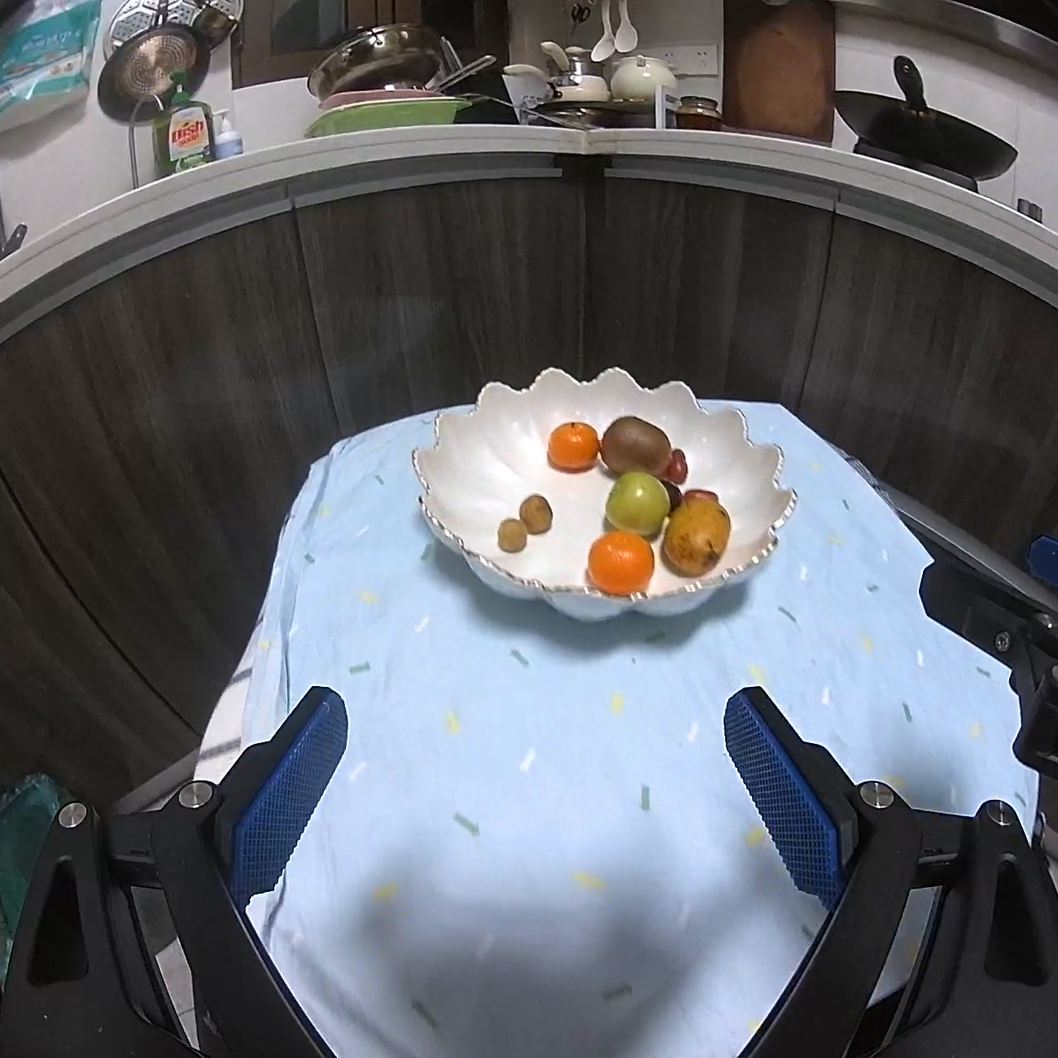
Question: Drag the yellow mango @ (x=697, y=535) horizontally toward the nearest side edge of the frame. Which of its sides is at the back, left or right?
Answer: Left.

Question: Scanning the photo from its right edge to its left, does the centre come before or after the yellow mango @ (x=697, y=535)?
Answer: After.

